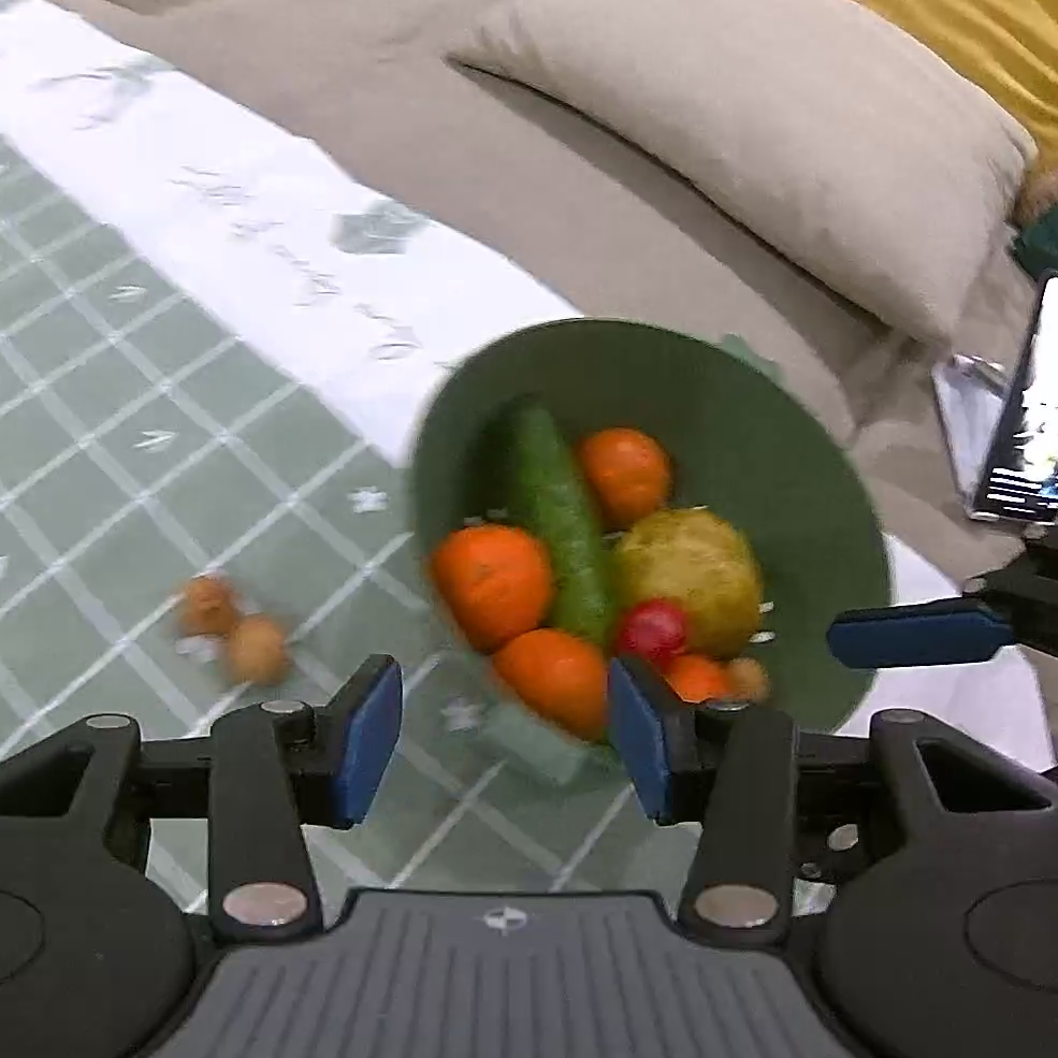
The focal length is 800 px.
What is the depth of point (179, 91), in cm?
52.6
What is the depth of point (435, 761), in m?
0.294
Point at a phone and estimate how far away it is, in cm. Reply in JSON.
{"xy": [1014, 439], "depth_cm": 40.8}
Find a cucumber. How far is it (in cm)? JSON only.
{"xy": [549, 497], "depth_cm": 31.0}
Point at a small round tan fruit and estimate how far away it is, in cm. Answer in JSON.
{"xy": [257, 653], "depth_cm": 28.3}
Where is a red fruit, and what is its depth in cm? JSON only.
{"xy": [656, 628], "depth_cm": 28.2}
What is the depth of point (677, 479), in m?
0.381
